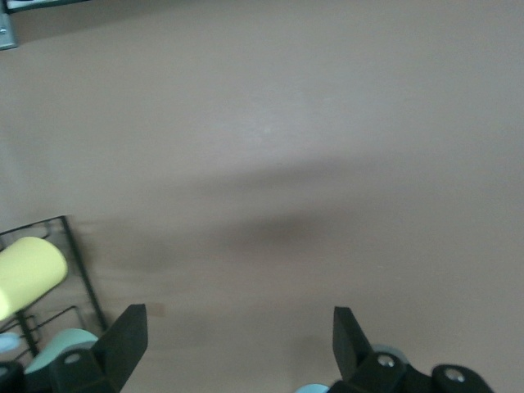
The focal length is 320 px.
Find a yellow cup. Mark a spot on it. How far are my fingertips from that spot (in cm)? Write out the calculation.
Where the fingertips would meet: at (243, 313), depth ≈ 16.4 cm
Yellow cup: at (29, 269), depth ≈ 36.9 cm
Forward = object depth − fingertip depth = 36.9 − 16.4 = 20.5 cm
Right of the fingertips ≈ -26.6 cm
Down from the fingertips ≈ 2.5 cm
Distance = √(forward² + right² + down²) = √(20.5² + (-26.6)² + 2.5²) = 33.7 cm
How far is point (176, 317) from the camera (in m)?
0.50
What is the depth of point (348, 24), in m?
0.42
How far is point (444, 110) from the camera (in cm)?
43.3
